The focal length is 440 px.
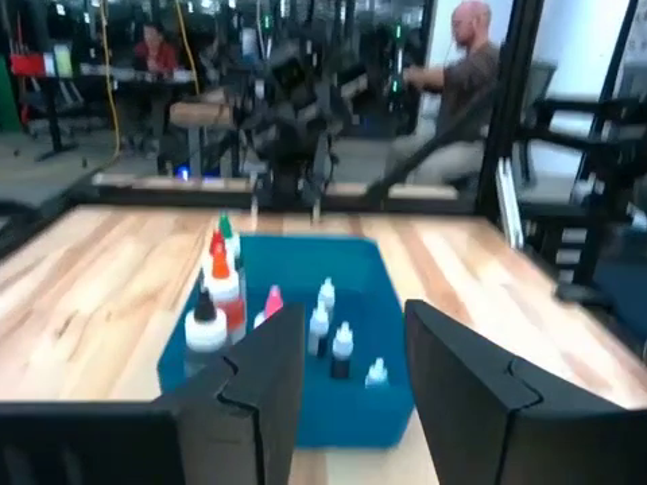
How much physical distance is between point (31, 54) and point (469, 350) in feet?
16.15

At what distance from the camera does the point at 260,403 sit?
0.06 m

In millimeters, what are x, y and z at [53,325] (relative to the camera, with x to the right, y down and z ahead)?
(-276, 85, 438)

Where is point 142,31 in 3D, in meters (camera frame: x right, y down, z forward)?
(-1.542, -1.792, 3.679)

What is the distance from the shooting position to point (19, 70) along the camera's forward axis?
12.858ft

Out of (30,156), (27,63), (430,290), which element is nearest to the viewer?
(430,290)

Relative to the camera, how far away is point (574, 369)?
42.2cm

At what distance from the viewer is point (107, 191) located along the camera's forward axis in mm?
794

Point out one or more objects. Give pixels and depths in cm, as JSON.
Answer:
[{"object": "bottles", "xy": [219, 280], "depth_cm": 33.9}]

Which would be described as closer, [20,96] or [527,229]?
[527,229]

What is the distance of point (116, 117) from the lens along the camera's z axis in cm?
398.8

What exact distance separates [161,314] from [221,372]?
0.43m

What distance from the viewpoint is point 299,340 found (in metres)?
0.09

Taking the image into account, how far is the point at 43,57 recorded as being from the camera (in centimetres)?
386.6

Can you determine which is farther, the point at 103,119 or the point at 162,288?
the point at 103,119

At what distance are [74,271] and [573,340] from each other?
59.3 cm

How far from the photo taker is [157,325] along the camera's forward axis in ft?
1.47

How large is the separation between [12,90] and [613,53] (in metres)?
4.93
